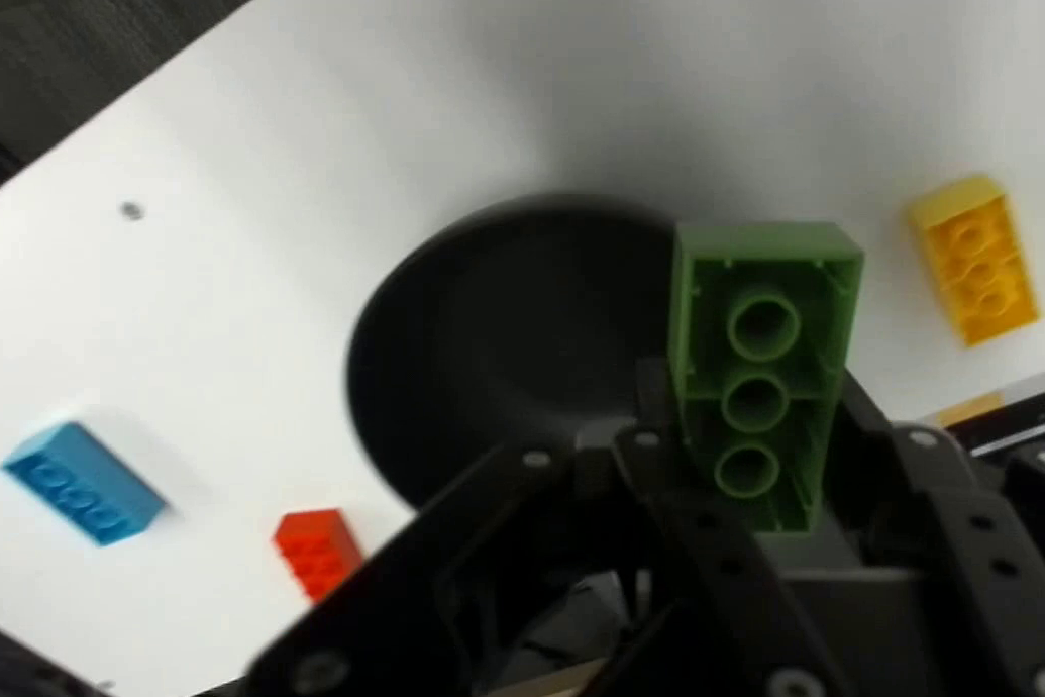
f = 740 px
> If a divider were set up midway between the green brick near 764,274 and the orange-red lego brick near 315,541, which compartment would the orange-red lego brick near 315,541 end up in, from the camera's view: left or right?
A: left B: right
A
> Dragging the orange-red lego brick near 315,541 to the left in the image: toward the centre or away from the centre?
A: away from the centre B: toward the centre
A
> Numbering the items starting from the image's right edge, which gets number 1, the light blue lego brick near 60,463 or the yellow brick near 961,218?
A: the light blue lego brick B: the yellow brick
B
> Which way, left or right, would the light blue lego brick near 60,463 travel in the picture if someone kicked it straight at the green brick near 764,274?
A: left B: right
B
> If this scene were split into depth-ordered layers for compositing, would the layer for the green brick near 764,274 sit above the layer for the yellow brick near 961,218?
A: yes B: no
A
